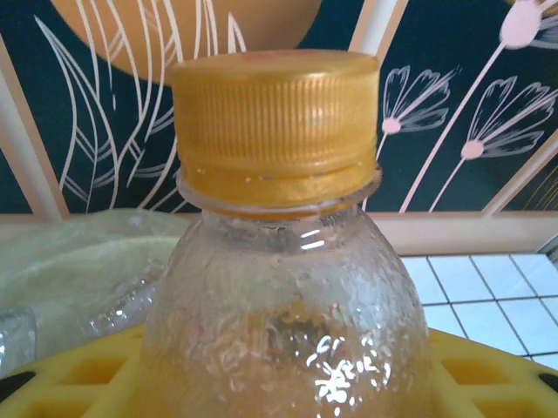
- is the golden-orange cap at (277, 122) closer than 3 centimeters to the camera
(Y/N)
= N
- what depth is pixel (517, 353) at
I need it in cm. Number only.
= 56.2
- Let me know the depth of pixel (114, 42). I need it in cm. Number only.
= 30.4
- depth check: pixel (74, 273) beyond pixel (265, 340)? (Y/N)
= Y
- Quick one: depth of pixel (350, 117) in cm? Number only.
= 6.9
